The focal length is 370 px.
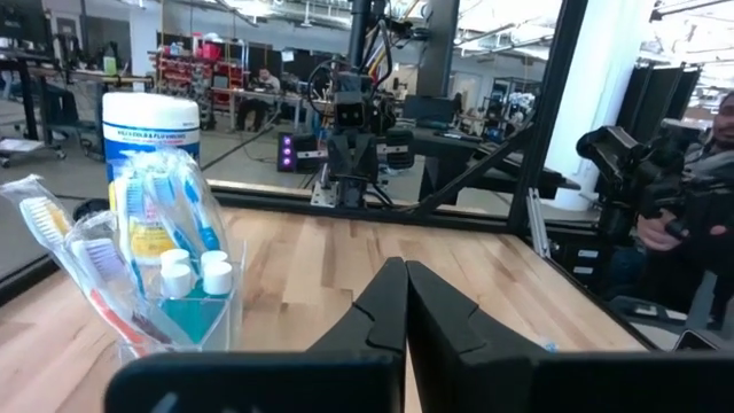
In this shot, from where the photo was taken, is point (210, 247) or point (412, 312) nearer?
point (412, 312)

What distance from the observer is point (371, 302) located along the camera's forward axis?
0.252 ft

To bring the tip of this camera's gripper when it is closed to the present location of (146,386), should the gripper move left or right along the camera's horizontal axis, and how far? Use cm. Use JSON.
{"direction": "left", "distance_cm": 3.2}

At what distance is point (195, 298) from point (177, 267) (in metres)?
0.021

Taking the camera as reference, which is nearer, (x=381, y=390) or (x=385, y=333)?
(x=381, y=390)

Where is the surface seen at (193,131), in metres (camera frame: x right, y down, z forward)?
(-0.146, -0.065, 0.305)

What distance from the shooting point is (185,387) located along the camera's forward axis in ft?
0.117

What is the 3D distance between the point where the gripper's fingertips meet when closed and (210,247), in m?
0.169

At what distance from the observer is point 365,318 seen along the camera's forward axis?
70mm

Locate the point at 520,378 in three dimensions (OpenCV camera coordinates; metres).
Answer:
(0.017, 0.019, 0.041)

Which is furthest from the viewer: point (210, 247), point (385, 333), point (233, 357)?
point (210, 247)

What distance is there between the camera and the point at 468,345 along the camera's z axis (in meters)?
0.060

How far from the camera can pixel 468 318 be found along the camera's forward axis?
2.75 inches

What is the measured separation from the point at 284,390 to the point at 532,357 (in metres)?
0.025

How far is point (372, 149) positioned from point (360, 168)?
0.028 metres

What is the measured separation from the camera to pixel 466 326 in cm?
6.7

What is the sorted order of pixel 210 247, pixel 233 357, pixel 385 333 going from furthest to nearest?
pixel 210 247 → pixel 385 333 → pixel 233 357

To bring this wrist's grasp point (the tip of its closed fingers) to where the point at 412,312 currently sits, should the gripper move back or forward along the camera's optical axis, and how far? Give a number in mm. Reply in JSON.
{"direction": "back", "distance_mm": 23}

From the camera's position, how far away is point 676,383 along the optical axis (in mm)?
36

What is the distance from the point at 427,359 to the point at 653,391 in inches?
1.87

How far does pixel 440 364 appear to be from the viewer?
0.226 feet

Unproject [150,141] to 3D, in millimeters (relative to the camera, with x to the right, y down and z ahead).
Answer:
(-166, -51, 280)

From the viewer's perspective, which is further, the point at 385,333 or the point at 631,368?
the point at 385,333

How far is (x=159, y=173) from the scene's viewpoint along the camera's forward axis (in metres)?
0.206

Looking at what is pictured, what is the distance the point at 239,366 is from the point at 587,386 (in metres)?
0.034

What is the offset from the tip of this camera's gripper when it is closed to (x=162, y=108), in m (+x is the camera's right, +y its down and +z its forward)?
(-0.170, -0.097, 0.174)

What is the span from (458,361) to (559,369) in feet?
0.087
